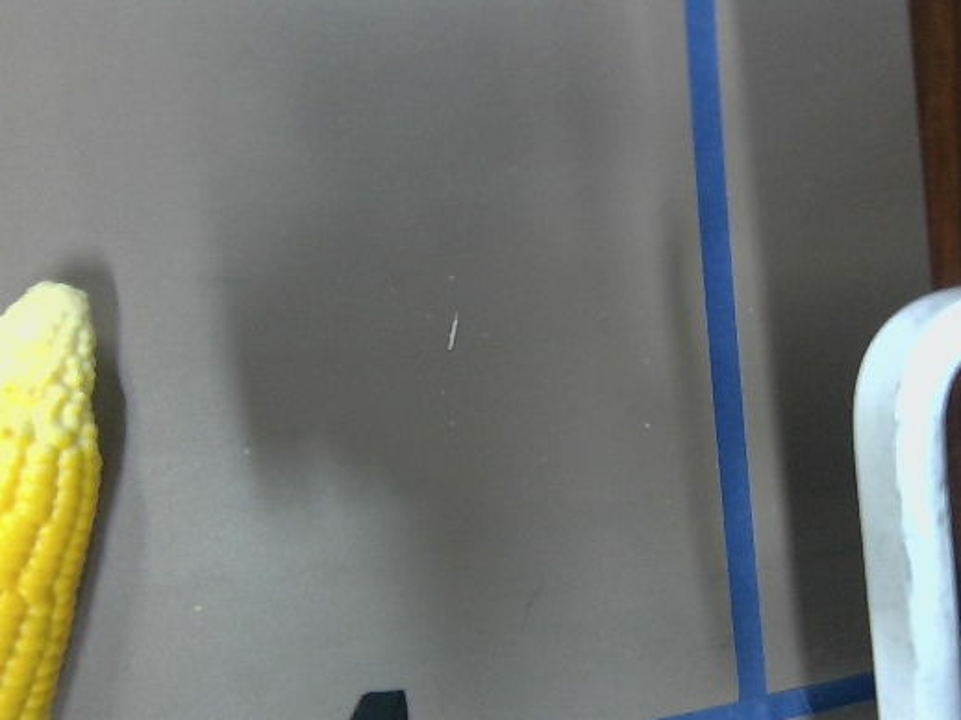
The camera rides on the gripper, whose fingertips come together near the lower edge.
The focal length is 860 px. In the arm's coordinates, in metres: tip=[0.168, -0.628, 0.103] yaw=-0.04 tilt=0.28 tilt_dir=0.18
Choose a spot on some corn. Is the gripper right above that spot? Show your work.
Corn: pixel (47, 337)
Going straight down, the gripper lands at: (547, 571)
Gap right in the picture ~ -0.121 m
Gap up in the picture ~ 0.072 m
Picture right, in the arm's axes = (cos(yaw), sin(yaw)) = (cos(-0.04), sin(-0.04)) = (0.999, -0.040)
Picture up, in the arm's axes = (-sin(yaw), cos(yaw)) = (0.040, 0.999)
Move = gap right * picture right + gap up * picture up = -0.121 * (0.999, -0.040) + 0.072 * (0.040, 0.999) = (-0.118, 0.077) m
Target = tip + move = (0.168, -0.628) + (-0.118, 0.077) = (0.050, -0.551) m
Length of the move = sqrt((-0.118)**2 + 0.077**2) = 0.141 m
Lined up (within 0.02 m)? 0.141 >= 0.02, so no
